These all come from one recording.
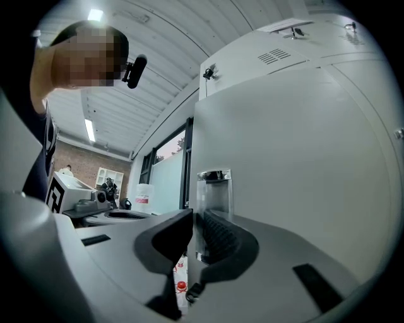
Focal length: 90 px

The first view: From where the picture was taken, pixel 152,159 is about 9 feet away.
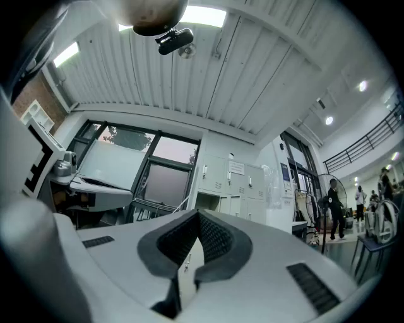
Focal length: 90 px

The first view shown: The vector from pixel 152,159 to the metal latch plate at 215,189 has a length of 10 feet.
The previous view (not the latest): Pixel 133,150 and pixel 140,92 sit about 9 feet from each other.
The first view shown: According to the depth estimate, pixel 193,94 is 4 feet from the camera.
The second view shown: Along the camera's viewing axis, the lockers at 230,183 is 3 feet out.
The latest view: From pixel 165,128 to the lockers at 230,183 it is 6 feet.
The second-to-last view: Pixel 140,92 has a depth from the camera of 5 feet.
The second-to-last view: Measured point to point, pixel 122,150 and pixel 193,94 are 12 feet apart.
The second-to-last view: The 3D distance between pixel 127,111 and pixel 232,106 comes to 8 feet.
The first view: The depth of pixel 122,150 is 11 feet.
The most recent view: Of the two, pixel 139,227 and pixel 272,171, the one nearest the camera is pixel 139,227.
